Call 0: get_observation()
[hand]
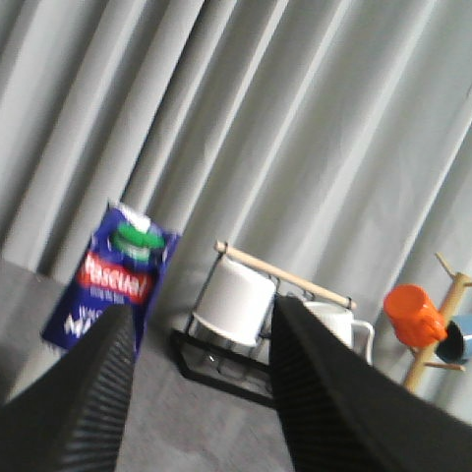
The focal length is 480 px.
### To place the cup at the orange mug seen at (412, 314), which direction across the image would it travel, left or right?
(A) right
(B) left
A

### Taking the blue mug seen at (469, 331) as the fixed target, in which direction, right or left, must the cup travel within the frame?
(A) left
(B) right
B

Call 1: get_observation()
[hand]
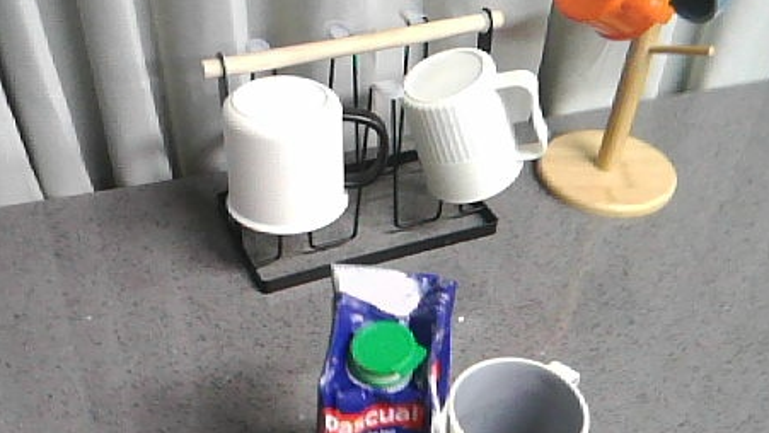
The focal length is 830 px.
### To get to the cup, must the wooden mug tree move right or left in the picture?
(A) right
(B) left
B

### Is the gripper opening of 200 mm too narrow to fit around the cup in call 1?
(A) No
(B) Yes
A

